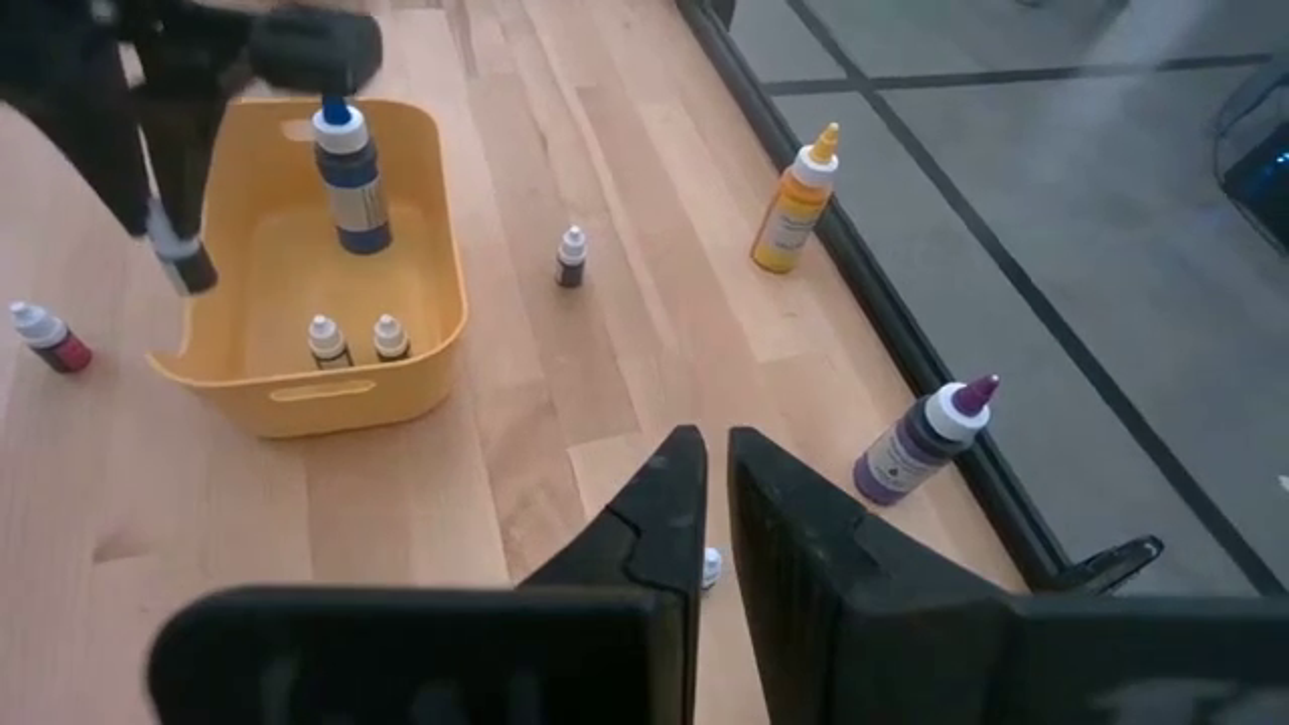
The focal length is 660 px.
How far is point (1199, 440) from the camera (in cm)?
155.6
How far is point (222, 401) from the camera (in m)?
0.304
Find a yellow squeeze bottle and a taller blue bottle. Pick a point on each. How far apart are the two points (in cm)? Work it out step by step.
Yellow squeeze bottle: pixel (800, 200), depth: about 44.1 cm
Taller blue bottle: pixel (353, 178), depth: about 38.7 cm
Difference in the image plane: about 27.8 cm
Depth difference = 44.1 - 38.7 = 5.4 cm
Distance = sqrt(difference in the image plane^2 + depth difference^2) = sqrt(27.8^2 + 5.4^2) = 28.3 cm
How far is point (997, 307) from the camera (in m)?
1.702
